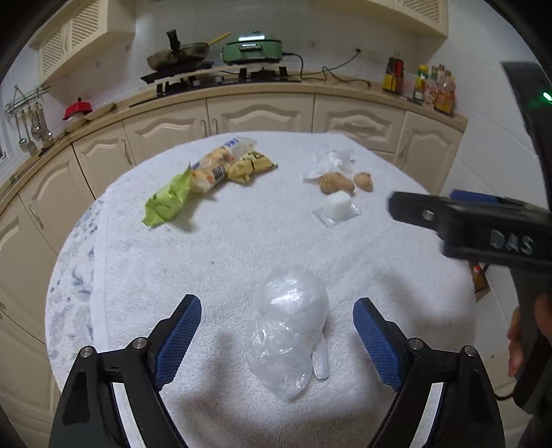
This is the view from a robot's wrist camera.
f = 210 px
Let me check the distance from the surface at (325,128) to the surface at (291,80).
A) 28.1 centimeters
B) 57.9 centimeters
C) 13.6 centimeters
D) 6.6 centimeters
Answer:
A
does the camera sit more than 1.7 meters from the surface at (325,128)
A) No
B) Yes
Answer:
A
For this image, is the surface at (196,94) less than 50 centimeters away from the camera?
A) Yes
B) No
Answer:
B
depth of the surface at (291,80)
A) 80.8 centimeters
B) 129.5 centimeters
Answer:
A
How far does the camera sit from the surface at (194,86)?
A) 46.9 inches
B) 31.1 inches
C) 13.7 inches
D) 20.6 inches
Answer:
B
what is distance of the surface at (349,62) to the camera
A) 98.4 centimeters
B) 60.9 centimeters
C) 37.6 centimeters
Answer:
A
